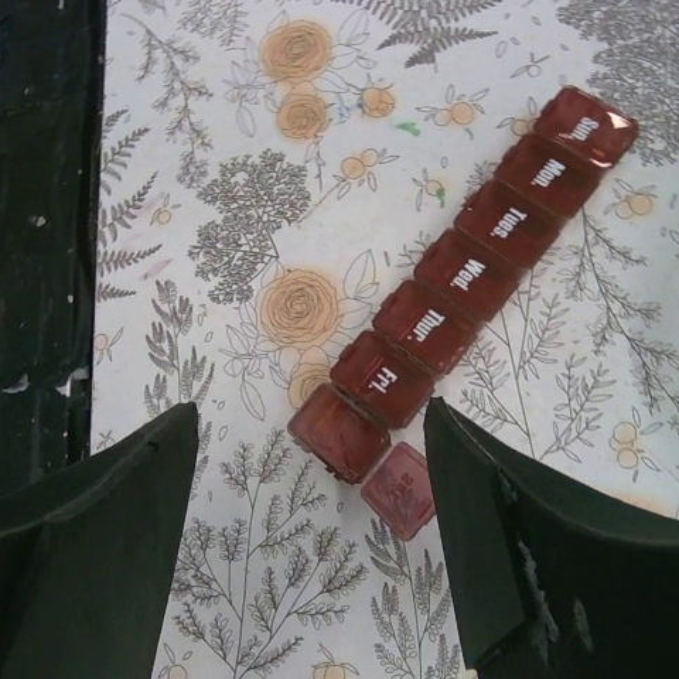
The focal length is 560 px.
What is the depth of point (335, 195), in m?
0.28
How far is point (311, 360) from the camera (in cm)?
26.2
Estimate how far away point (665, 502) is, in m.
0.22
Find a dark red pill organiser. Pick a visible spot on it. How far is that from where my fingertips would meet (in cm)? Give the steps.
Where the fingertips would meet: at (310, 417), depth ≈ 14.9 cm
Dark red pill organiser: at (426, 324), depth ≈ 23.3 cm
Ahead = object depth − fingertip depth = 23.3 − 14.9 = 8.4 cm
Right of the fingertips ≈ 4.8 cm
Down from the fingertips ≈ -2.8 cm
Straight-line distance = √(ahead² + right² + down²) = √(8.4² + 4.8² + (-2.8)²) = 10.1 cm
